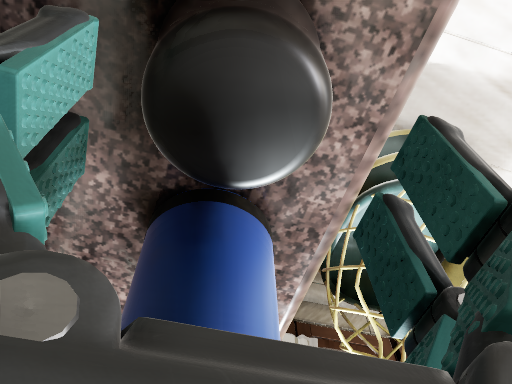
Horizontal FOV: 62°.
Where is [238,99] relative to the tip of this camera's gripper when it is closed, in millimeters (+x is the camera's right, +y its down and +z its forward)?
(-3, -20, 15)

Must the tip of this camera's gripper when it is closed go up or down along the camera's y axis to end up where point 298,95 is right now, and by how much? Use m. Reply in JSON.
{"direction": "up", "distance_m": 0.021}

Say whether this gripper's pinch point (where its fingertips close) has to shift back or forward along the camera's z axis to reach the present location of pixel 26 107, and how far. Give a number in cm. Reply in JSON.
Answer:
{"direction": "back", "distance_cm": 4.8}

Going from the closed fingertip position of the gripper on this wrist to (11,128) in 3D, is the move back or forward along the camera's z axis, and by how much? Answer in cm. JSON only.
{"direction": "back", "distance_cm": 4.8}

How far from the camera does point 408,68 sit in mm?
207

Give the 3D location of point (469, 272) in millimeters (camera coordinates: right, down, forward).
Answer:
(51, 19, 100)

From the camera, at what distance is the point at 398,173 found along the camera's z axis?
5.30 inches

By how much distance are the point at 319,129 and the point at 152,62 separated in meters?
0.062

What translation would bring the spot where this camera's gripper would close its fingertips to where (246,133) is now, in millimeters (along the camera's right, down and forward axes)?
(0, -9, 22)

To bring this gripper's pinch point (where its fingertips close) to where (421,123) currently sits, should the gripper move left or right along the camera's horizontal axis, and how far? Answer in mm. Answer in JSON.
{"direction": "right", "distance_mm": 53}

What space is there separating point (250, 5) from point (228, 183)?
0.209 ft

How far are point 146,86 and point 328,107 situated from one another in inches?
2.49

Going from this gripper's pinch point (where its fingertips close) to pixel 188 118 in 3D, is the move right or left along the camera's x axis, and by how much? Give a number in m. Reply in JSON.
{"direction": "left", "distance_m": 0.021}

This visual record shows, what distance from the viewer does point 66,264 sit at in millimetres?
42

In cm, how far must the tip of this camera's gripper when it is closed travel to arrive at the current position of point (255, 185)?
3.7

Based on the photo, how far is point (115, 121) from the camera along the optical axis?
21.8 centimetres

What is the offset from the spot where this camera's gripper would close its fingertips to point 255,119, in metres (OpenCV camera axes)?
(0.003, -0.014, 0.019)

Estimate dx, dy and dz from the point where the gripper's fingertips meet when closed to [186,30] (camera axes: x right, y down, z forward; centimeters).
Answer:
(-1.9, -3.9, 0.4)

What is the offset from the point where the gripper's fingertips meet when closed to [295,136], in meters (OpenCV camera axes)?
(0.017, -0.009, 0.023)

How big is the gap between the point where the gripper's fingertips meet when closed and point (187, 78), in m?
0.034
